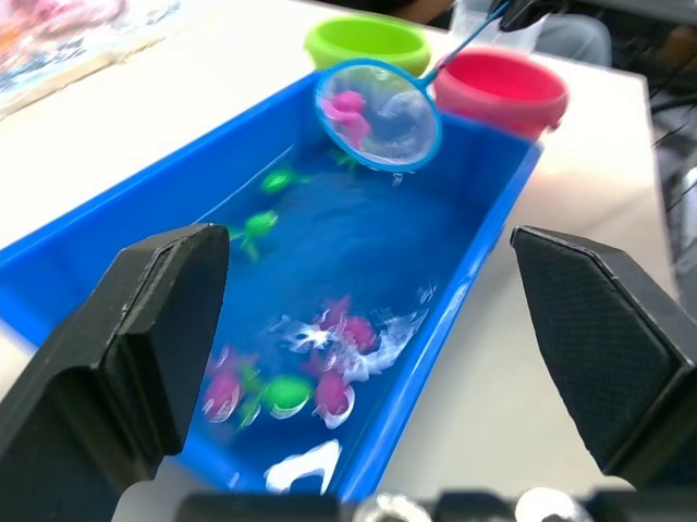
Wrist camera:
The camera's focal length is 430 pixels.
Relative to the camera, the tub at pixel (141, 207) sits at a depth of 9.2 inches.
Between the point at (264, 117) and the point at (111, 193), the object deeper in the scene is the point at (264, 117).
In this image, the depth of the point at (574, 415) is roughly 3.0 inches.
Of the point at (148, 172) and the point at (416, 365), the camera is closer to the point at (416, 365).
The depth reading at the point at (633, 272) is 2.7 inches.
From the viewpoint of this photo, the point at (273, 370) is 8.5 inches away.
